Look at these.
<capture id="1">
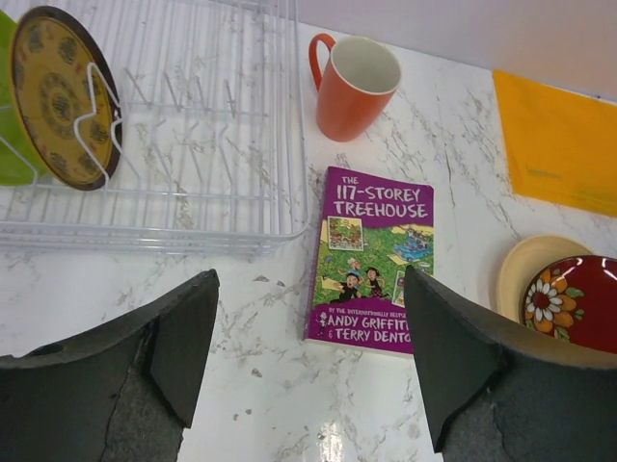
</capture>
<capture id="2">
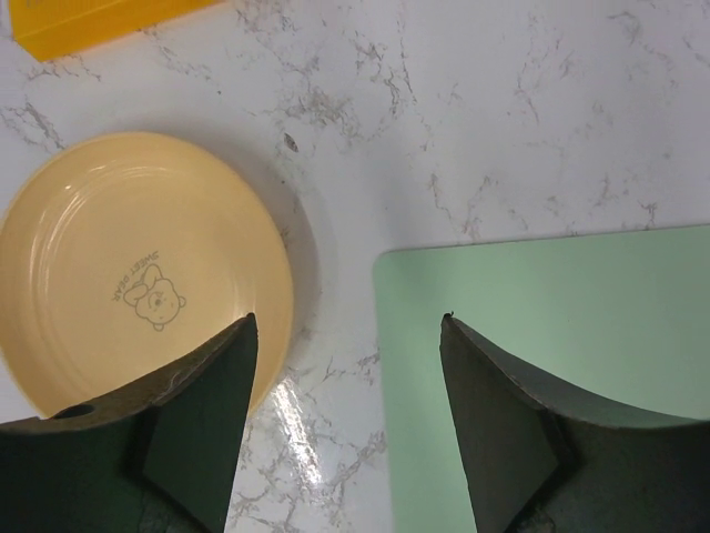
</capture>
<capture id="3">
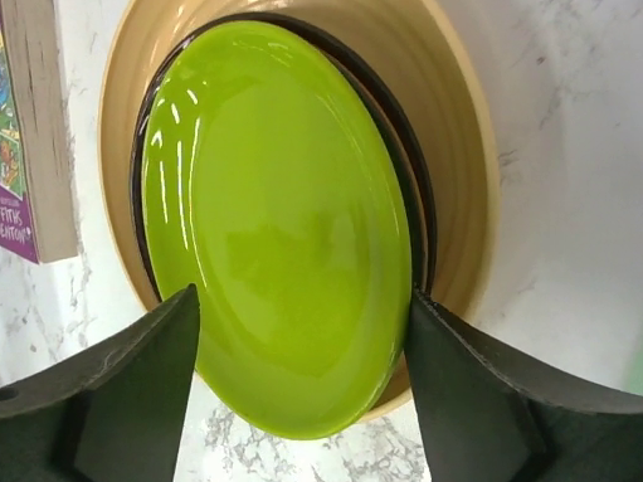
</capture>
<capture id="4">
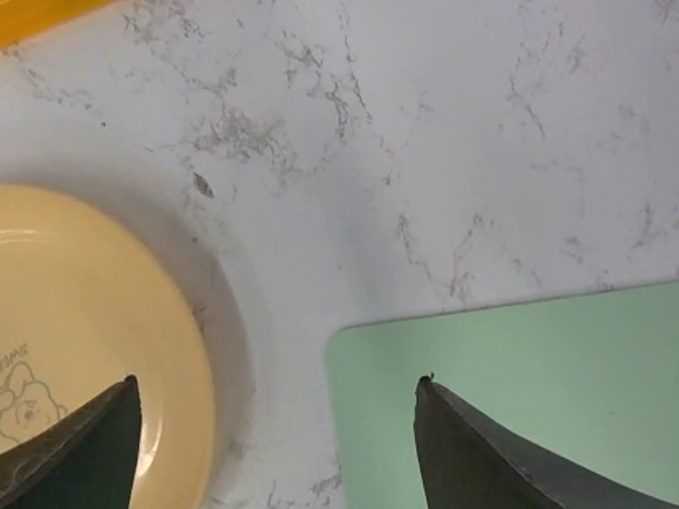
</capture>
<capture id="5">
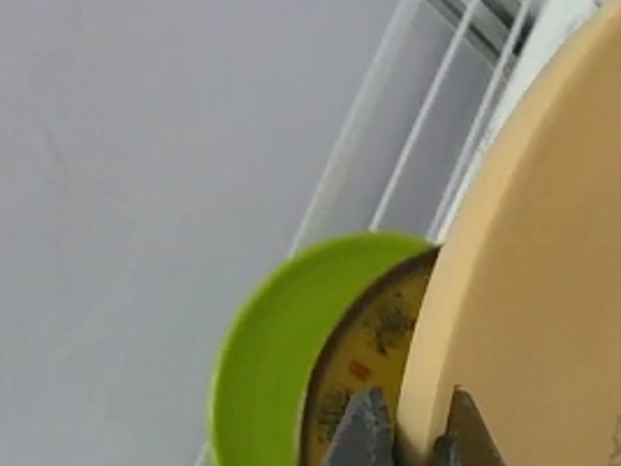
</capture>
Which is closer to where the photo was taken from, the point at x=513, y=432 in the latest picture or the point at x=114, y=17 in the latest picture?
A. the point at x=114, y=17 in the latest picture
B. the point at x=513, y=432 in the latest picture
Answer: B
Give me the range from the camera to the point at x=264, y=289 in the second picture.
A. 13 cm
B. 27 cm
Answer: B
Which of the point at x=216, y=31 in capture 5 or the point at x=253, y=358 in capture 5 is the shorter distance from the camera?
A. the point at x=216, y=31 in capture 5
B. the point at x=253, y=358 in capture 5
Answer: B
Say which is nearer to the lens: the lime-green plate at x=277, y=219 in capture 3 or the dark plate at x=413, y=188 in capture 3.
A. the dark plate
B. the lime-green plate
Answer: A
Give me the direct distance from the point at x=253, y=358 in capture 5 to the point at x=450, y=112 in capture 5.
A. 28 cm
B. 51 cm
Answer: A
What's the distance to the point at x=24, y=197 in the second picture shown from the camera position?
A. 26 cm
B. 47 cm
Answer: A
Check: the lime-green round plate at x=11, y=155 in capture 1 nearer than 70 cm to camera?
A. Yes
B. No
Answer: A
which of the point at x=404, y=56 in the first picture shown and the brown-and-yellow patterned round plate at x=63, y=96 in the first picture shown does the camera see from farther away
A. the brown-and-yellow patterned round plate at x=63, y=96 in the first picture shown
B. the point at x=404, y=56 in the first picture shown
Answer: B
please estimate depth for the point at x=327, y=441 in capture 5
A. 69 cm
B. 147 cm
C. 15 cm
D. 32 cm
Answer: D
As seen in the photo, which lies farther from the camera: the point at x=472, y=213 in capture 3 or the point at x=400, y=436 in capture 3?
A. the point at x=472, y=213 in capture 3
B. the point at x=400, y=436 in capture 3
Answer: B
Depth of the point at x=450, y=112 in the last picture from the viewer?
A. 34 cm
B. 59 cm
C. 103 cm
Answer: B
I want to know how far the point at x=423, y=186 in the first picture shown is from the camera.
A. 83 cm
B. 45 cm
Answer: B
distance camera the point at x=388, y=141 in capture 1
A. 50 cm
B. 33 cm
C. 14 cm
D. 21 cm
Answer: A
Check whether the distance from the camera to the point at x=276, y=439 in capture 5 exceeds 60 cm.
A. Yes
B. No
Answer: B
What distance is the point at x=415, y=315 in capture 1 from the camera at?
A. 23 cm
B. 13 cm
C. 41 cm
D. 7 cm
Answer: B
